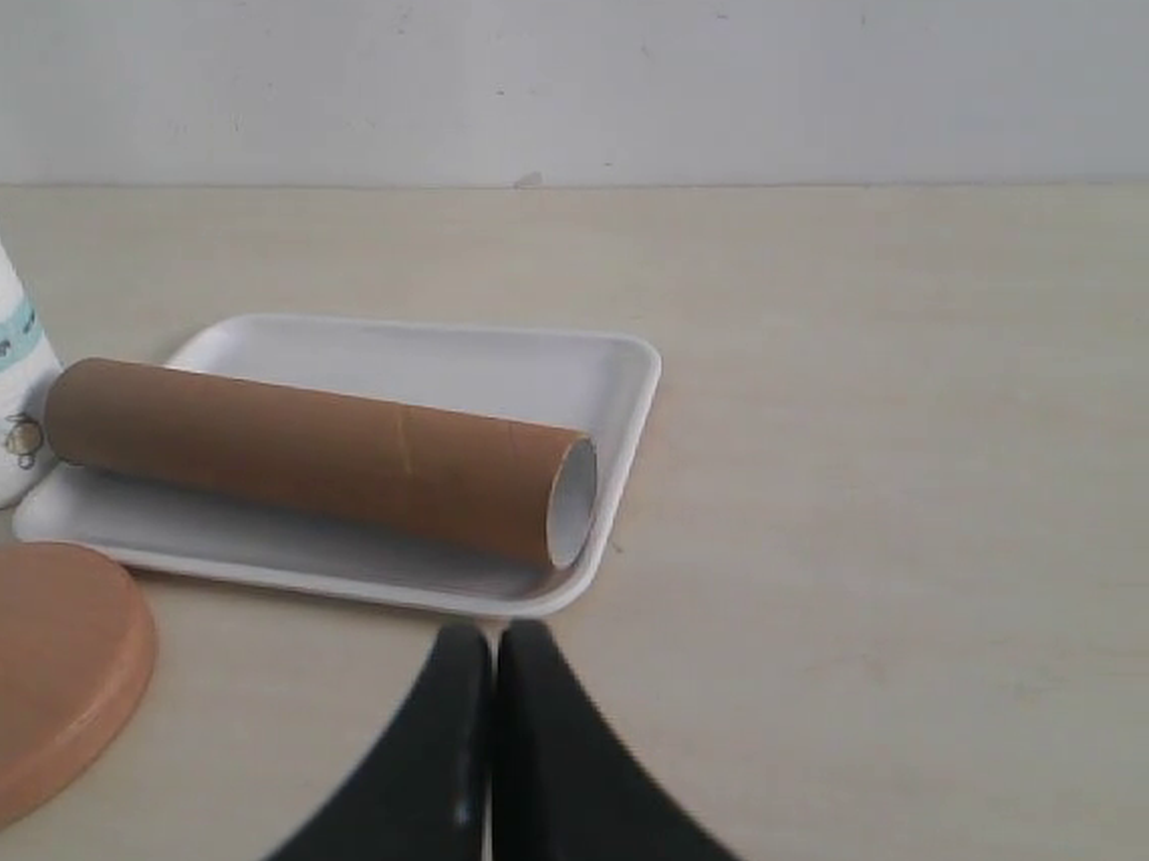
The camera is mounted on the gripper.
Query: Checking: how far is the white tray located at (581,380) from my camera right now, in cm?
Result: I'd say 49.3 cm.
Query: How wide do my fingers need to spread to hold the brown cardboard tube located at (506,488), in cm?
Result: Maybe 4.9 cm.
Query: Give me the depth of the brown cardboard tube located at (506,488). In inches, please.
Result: Approximately 13.9 in.
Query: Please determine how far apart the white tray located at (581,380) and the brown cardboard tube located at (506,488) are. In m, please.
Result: I get 0.152 m.
